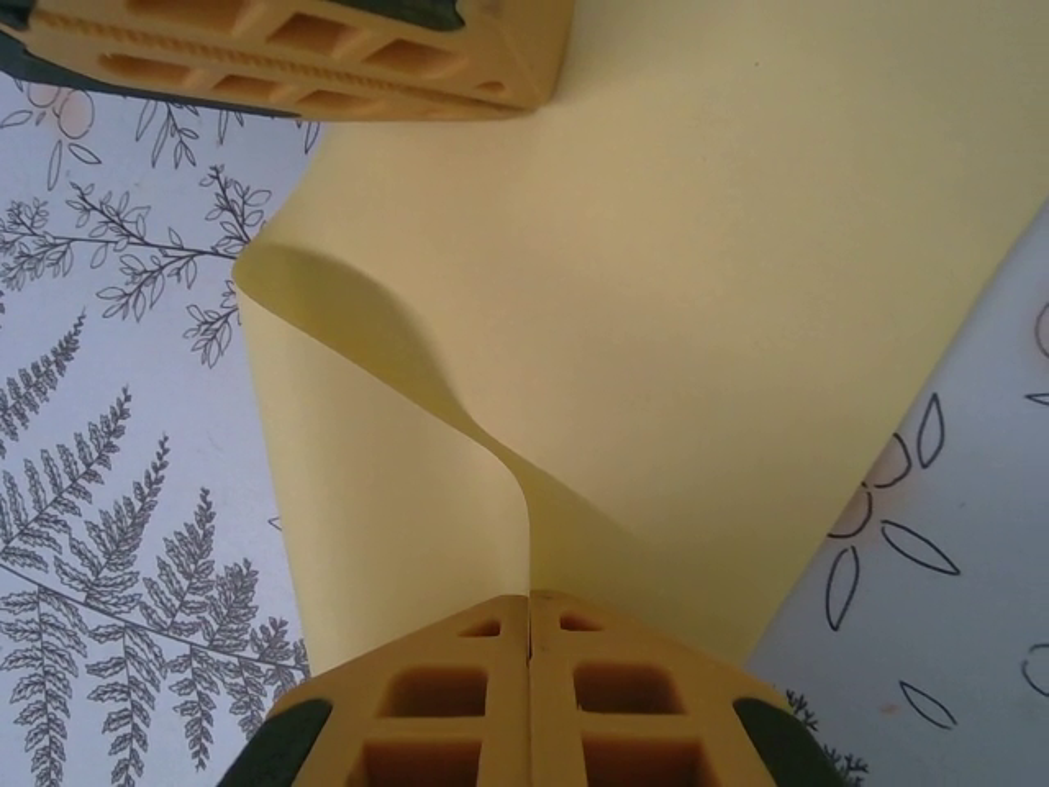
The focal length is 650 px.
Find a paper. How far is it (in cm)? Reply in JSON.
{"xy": [676, 294], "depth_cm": 9.0}
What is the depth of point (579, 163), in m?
0.094
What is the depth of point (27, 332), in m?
0.126
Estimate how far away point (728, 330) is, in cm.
8.8
